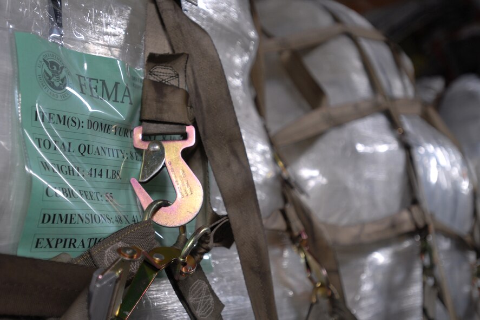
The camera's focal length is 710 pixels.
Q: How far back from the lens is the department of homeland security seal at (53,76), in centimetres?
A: About 81.4 centimetres from the camera.
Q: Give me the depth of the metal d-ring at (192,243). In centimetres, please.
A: 81.7 centimetres or so.
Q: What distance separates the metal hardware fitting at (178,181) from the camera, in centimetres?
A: About 85.9 centimetres from the camera.
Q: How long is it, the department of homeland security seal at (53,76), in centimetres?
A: Estimated 5.9 centimetres.
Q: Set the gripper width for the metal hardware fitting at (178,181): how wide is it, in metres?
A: About 0.077 metres across.
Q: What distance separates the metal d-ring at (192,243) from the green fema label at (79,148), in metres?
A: Just about 0.170 metres.
